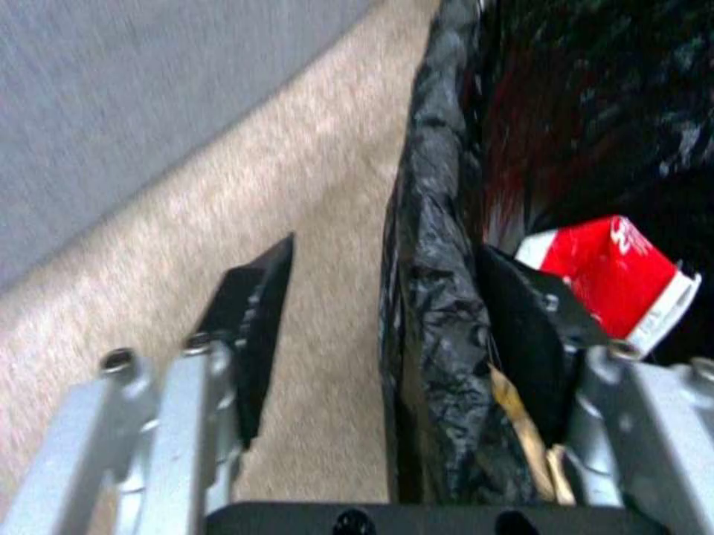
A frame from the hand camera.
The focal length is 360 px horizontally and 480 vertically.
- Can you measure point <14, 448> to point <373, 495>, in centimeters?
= 29.6
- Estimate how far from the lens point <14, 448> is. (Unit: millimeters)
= 290
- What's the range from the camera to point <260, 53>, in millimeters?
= 390
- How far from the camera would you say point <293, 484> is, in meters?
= 0.309
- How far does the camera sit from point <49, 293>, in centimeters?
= 33.0
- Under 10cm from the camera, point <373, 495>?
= nope
